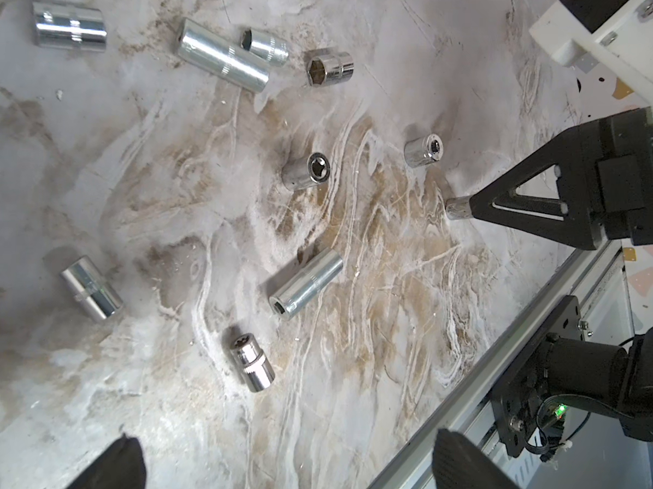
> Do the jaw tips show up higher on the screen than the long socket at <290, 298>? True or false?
false
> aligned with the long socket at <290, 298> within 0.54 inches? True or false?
false
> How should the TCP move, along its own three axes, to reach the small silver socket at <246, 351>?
left by 0.9 inches; down by 1.7 inches; forward by 3.3 inches
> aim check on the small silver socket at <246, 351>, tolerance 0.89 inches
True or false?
false
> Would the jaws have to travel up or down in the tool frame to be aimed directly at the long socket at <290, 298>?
down
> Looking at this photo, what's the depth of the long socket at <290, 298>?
7.9 inches
